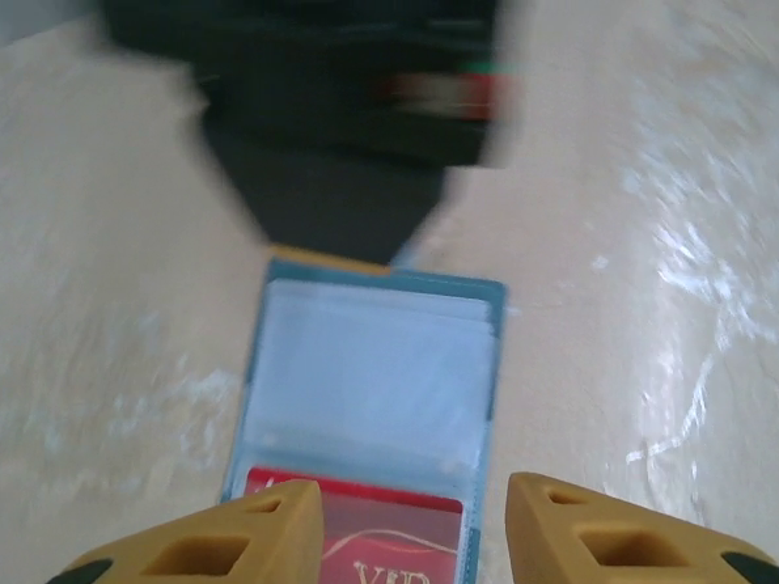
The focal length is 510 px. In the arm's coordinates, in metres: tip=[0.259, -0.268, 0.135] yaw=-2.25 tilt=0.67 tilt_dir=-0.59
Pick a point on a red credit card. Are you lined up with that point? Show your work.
Red credit card: at (392, 540)
Where the gripper would land if lowered vertically: (429, 457)
Offset right in the image ≈ -0.015 m
Offset up in the image ≈ -0.031 m
Image right, in the arm's axes = (cos(yaw), sin(yaw)) = (cos(-2.25), sin(-2.25)) = (-0.628, -0.778)
Image up, in the arm's axes = (-sin(yaw), cos(yaw)) = (0.778, -0.628)
Move = offset right × image right + offset up × image up = -0.015 × (-0.628, -0.778) + (-0.031) × (0.778, -0.628) = (-0.015, 0.031) m
New position = tip + move = (0.259, -0.268) + (-0.015, 0.031) = (0.244, -0.237) m
Length of the move = √((-0.015)² + 0.031²) = 0.034 m
Lined up (within 0.02 m)? 0.034 ≥ 0.02, so no
